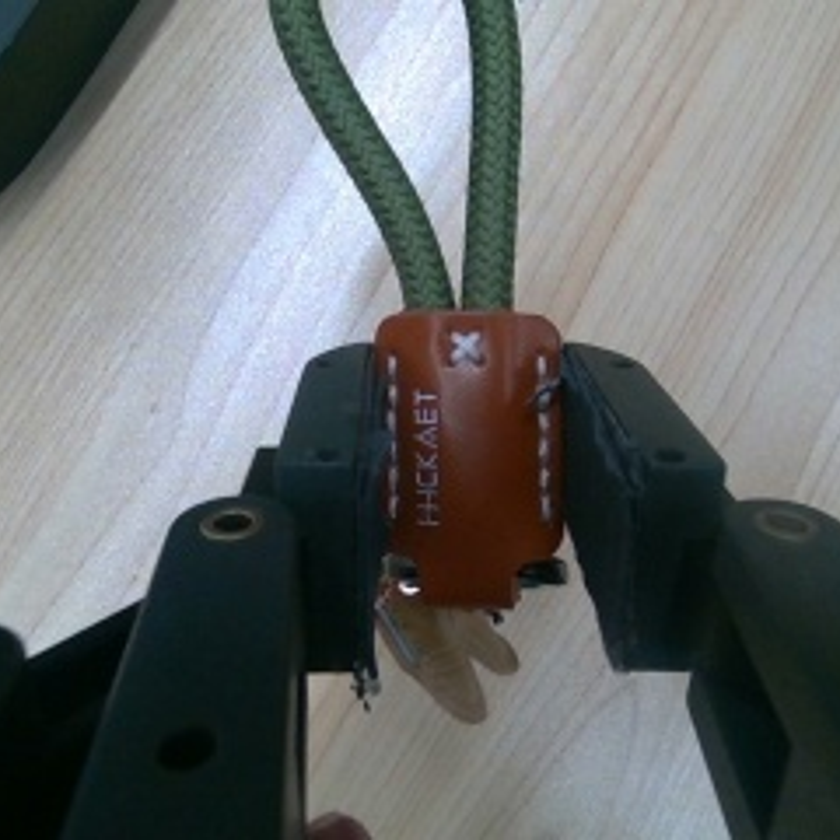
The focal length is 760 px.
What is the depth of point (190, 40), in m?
0.184
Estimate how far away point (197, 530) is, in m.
0.075
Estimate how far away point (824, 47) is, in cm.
18.9
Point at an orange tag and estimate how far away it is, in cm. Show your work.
Position in the image: (467, 362)
Edges: (466, 314), (476, 608)
Size in the image = sqrt((476 - 466)^2 + (608 - 314)^2) = 294 px
True size ≈ 3.8 cm
Distance = focal length * true size / size in the image = 760 * 3.8 / 294 = 9.8 cm
